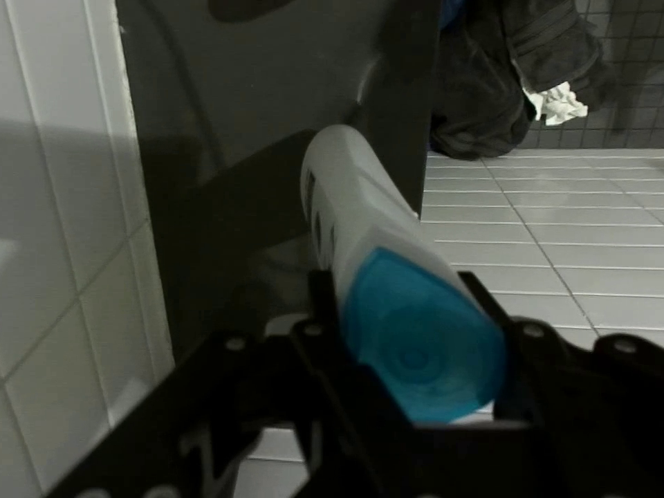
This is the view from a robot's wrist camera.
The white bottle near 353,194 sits 20.6cm from the camera.
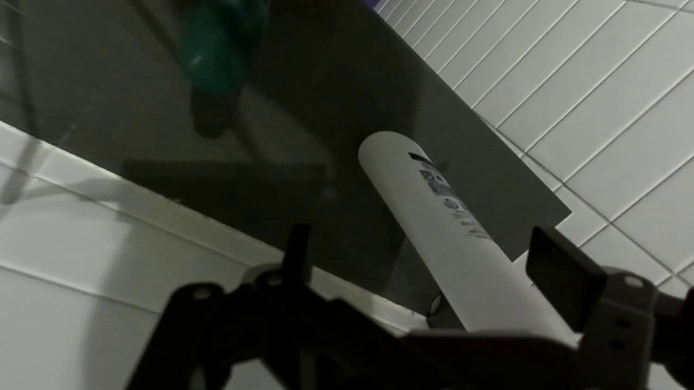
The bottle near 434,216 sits 25.8cm from the camera.
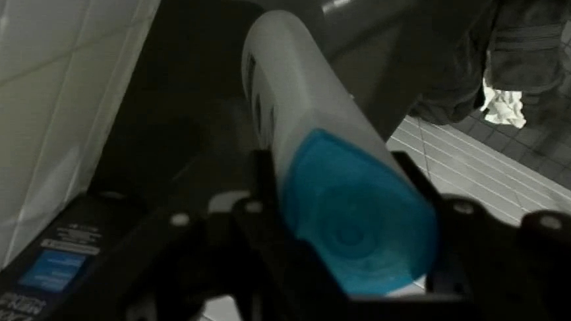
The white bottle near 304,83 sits 19.3cm from the camera.
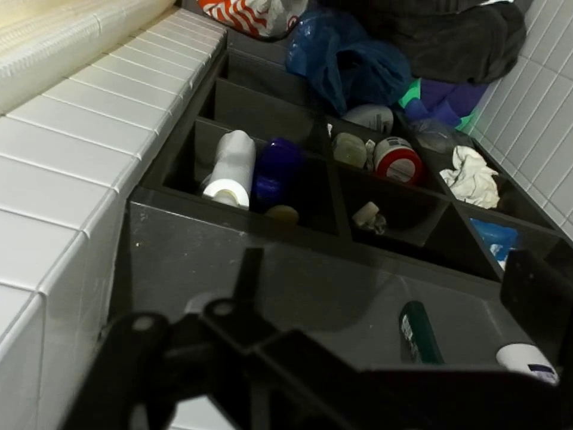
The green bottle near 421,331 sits 51.7cm from the camera.
